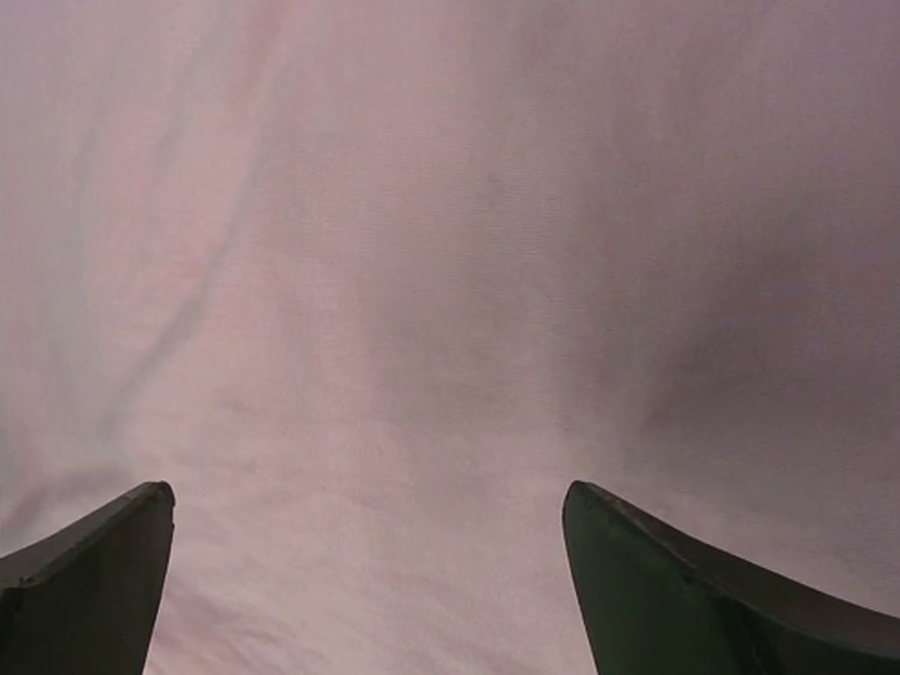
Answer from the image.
Q: In a straight line, how far is the pink cloth at pixel (373,253) from the fingertips? No need to be exact. Answer in a sentence.
A: From the fingertips, the distance to the pink cloth at pixel (373,253) comes to 75 mm.
